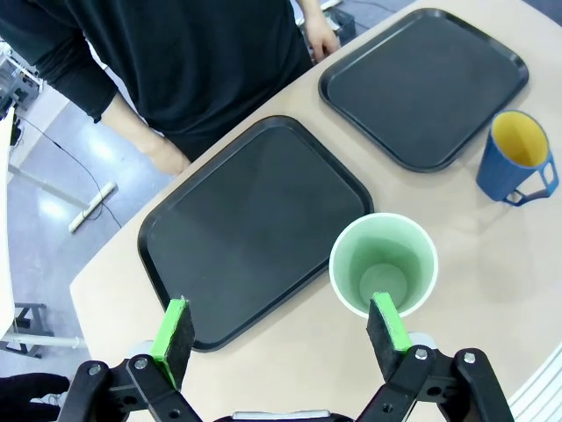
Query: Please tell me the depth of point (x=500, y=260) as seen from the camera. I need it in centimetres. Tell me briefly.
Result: From the viewpoint of this photo, point (x=500, y=260) is 34.6 cm away.
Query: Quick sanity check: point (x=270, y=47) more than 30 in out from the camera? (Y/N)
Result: N
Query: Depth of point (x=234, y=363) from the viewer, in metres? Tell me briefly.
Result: Looking through the camera, point (x=234, y=363) is about 0.417 m away.
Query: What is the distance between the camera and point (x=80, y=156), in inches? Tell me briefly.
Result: The estimated depth of point (x=80, y=156) from the camera is 85.1 in.
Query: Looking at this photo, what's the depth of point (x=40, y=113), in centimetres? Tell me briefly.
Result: From the viewpoint of this photo, point (x=40, y=113) is 280.3 cm away.
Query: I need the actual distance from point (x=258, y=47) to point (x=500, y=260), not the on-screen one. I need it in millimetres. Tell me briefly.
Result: The distance separating point (x=258, y=47) and point (x=500, y=260) is roughly 506 mm.
